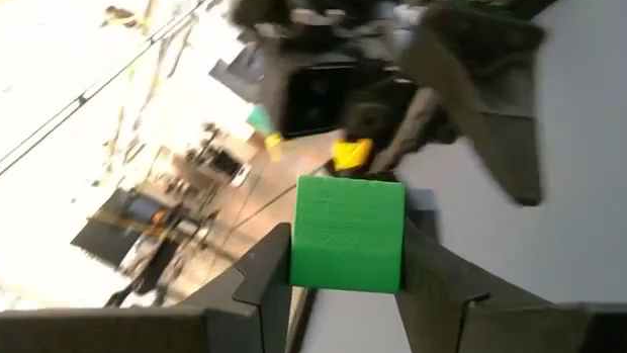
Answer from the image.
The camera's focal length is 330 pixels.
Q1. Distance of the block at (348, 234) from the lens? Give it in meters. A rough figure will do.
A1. 0.09 m

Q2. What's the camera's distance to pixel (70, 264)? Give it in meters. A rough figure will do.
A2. 3.10 m

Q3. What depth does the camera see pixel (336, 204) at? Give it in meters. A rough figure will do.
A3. 0.09 m

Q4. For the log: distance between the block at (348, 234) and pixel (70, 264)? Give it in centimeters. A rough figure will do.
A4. 390 cm

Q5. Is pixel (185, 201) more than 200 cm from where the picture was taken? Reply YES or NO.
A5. YES

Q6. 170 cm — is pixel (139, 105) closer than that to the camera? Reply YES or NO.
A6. NO

